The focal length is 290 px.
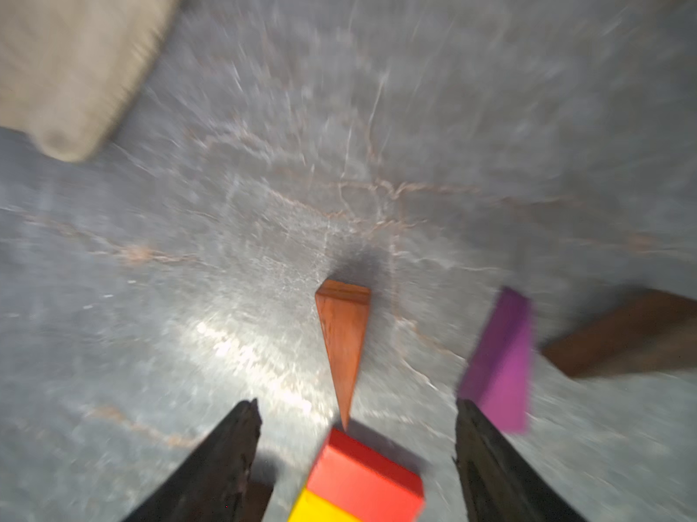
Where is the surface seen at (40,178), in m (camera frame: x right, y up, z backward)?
(-0.176, 0.044, -0.167)

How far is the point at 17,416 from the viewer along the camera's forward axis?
19.1 centimetres

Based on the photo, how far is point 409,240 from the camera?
0.155m

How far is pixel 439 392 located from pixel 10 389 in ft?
0.878

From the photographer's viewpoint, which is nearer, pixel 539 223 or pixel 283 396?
pixel 539 223

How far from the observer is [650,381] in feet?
0.507

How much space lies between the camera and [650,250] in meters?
0.146

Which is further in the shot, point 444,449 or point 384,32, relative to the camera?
point 444,449

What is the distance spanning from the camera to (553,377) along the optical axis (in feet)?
0.519

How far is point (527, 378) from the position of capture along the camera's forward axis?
139 millimetres

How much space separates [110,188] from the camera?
164 millimetres

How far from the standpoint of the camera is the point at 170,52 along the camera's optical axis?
0.491 feet

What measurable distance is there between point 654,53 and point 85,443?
0.373 meters

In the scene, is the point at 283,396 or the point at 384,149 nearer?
the point at 384,149

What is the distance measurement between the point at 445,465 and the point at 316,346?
9.8cm

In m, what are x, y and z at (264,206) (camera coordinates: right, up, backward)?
(-0.045, 0.028, -0.159)

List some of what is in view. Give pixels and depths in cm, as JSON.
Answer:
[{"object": "orange-brown wedge", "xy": [343, 339], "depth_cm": 13.4}]

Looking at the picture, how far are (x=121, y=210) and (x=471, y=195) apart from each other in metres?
0.192
